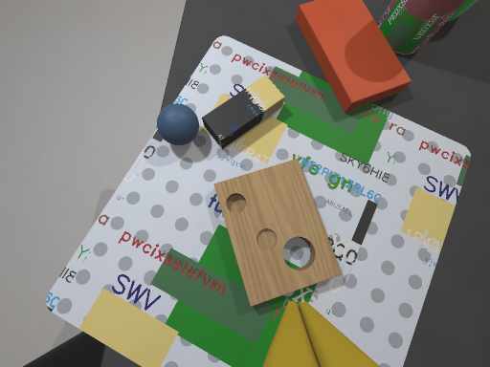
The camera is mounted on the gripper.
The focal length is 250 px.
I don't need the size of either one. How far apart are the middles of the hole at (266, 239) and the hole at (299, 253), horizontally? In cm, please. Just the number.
3
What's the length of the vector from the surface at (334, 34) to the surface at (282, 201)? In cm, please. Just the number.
21
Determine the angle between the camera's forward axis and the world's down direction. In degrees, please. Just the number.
13
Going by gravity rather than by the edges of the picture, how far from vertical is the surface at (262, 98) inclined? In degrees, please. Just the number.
90
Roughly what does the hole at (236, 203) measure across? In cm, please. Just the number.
2
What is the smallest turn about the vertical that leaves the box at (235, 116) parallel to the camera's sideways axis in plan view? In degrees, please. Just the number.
38
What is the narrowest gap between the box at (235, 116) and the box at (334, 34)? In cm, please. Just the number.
7
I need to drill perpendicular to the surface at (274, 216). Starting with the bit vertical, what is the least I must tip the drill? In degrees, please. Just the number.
0
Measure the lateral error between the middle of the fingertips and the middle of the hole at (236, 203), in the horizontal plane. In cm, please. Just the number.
8
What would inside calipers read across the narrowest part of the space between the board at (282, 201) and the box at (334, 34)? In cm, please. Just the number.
9
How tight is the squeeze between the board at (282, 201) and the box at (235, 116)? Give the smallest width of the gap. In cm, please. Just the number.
4
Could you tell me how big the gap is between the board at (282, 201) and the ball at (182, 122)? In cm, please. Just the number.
5
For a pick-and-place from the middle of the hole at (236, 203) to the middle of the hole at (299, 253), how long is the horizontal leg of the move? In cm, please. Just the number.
8
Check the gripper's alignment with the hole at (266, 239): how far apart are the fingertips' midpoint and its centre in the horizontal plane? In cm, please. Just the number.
4
